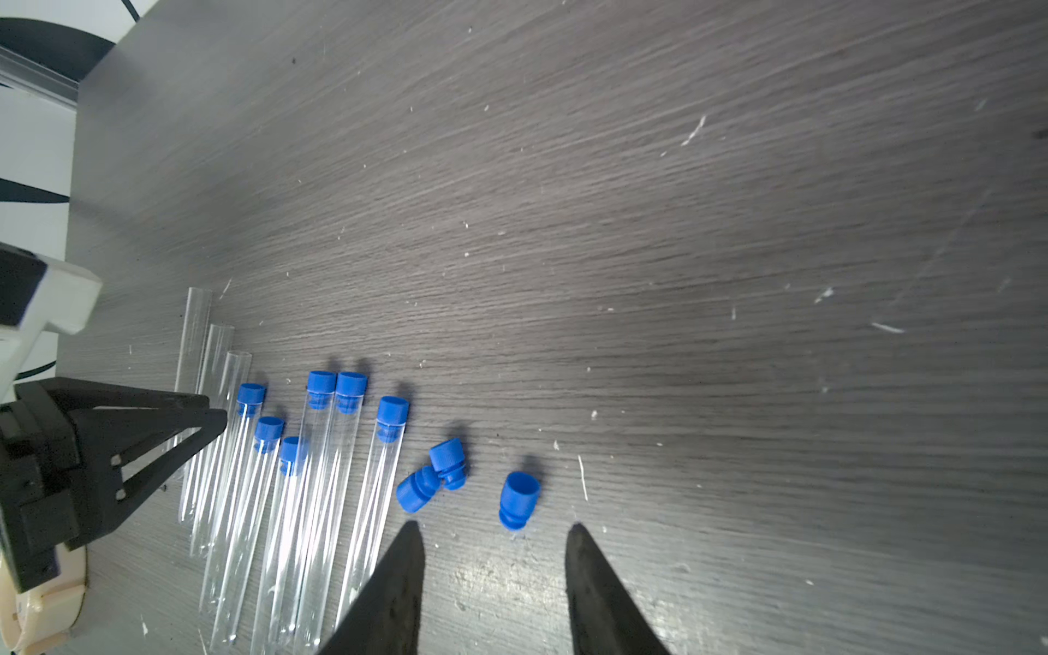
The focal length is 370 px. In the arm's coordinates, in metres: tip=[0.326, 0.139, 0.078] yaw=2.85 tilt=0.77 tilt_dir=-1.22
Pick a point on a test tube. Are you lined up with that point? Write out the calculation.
Test tube: at (380, 474)
Going straight down, the gripper lands at: (508, 539)
Error right in the image ≈ -0.124 m
Error up in the image ≈ -0.012 m, ignoring height (the point only appears above the landing spot because of the viewpoint)
Image right, in the arm's axes = (cos(yaw), sin(yaw)) = (cos(2.85), sin(2.85)) = (-0.958, 0.287)
Image up, in the arm's axes = (-sin(yaw), cos(yaw)) = (-0.287, -0.958)
Move = error right × image right + error up × image up = -0.124 × (-0.958, 0.287) + (-0.012) × (-0.287, -0.958) = (0.122, -0.024) m
Target = tip + move = (0.326, 0.139) + (0.122, -0.024) = (0.448, 0.115) m
Distance to move = √(0.122² + (-0.024)²) = 0.124 m
Lined up (within 0.02 m)? 0.124 ≥ 0.02, so no
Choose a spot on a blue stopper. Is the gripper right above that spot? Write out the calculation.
Blue stopper: at (522, 487)
Going straight down, the gripper lands at: (508, 539)
Error right in the image ≈ -0.026 m, ignoring height (the point only appears right of the landing spot because of the viewpoint)
Error up in the image ≈ -0.004 m
Image right, in the arm's axes = (cos(yaw), sin(yaw)) = (cos(2.85), sin(2.85)) = (-0.958, 0.287)
Image up, in the arm's axes = (-sin(yaw), cos(yaw)) = (-0.287, -0.958)
Move = error right × image right + error up × image up = -0.026 × (-0.958, 0.287) + (-0.004) × (-0.287, -0.958) = (0.026, -0.004) m
Target = tip + move = (0.326, 0.139) + (0.026, -0.004) = (0.352, 0.135) m
Distance to move = √(0.026² + (-0.004)²) = 0.026 m
Lined up (within 0.02 m)? 0.026 ≥ 0.02, so no
